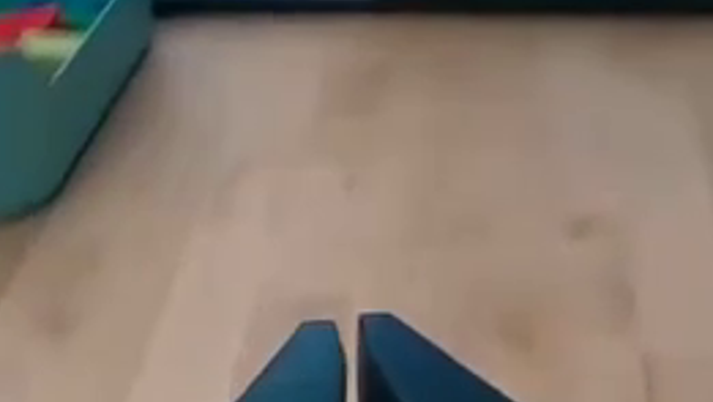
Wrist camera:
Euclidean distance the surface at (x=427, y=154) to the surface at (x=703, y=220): 15.5 centimeters
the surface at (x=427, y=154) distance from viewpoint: 54.3 centimeters
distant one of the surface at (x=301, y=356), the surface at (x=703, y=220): The surface at (x=703, y=220)
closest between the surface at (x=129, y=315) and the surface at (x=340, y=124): The surface at (x=129, y=315)
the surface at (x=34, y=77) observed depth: 47.0 centimeters
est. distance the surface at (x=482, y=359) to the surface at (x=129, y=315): 18.1 centimeters
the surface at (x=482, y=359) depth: 42.5 centimeters
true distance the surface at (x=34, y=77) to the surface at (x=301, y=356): 42.4 centimeters
